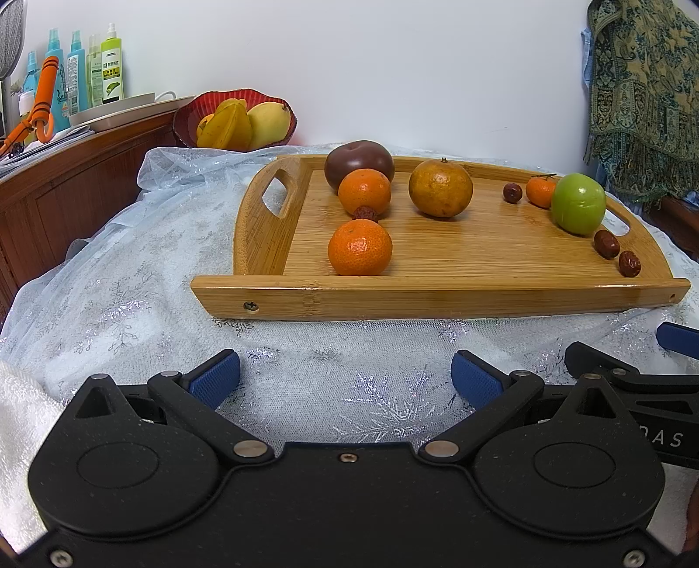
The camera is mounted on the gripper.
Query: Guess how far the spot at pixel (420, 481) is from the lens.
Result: 5.1 cm
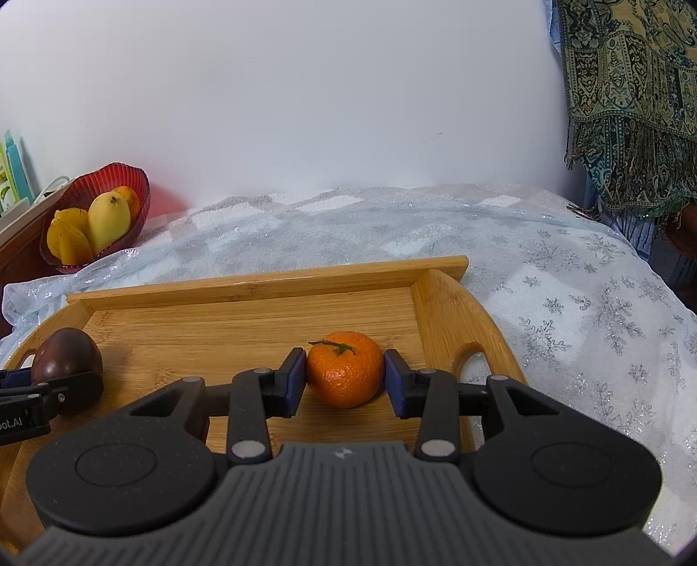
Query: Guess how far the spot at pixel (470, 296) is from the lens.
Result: 17.5 cm
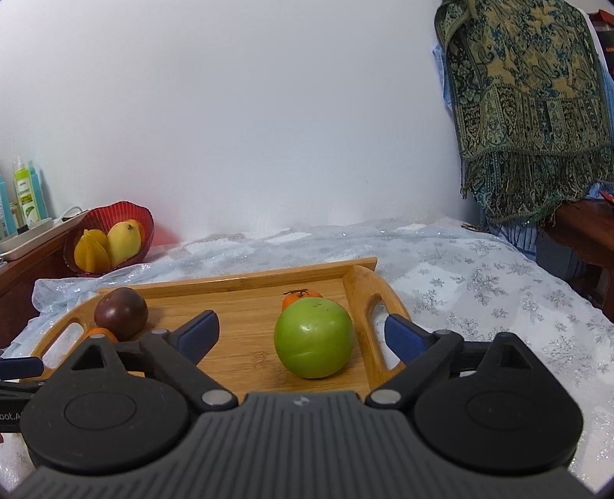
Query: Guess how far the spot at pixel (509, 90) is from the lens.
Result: 41.0 cm
